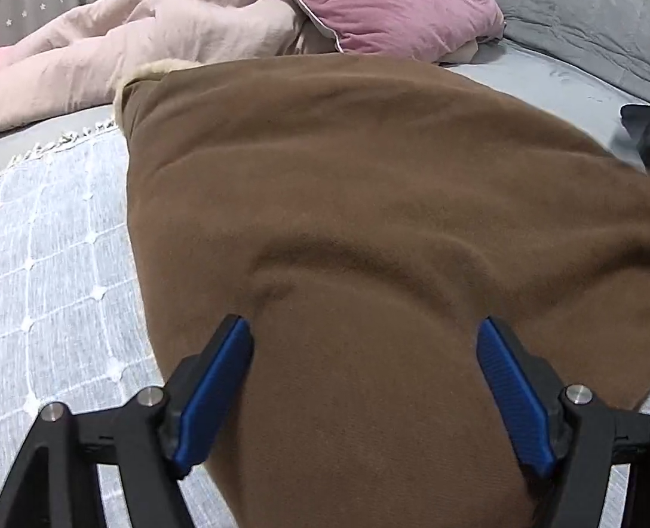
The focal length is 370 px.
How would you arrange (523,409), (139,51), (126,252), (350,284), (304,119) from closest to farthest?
1. (523,409)
2. (350,284)
3. (304,119)
4. (126,252)
5. (139,51)

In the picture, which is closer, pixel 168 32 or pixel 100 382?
pixel 100 382

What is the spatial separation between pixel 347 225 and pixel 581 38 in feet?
3.771

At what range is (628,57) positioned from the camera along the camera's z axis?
63.7 cm

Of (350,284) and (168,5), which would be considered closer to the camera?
(350,284)

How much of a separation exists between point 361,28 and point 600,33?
768mm

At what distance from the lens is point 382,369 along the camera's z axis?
0.113 meters

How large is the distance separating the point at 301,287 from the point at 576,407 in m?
0.096

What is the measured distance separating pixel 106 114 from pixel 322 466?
0.593m

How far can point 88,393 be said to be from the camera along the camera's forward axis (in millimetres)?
164

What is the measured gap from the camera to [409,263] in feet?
0.449

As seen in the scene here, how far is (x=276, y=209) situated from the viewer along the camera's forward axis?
0.148 m

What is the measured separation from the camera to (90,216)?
0.915ft

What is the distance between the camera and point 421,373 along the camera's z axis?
0.368ft

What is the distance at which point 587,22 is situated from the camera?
27.46 inches

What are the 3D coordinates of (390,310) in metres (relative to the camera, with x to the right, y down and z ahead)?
(0.023, 0.017, 0.127)

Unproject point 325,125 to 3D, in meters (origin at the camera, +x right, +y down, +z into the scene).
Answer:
(0.000, -0.072, 0.184)
